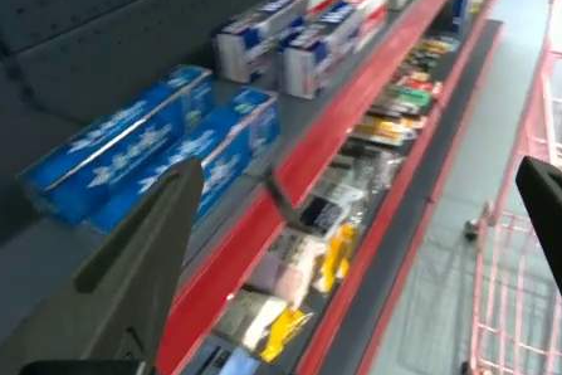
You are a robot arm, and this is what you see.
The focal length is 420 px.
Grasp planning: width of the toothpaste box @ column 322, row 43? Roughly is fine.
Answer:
I'd put it at 6 centimeters.
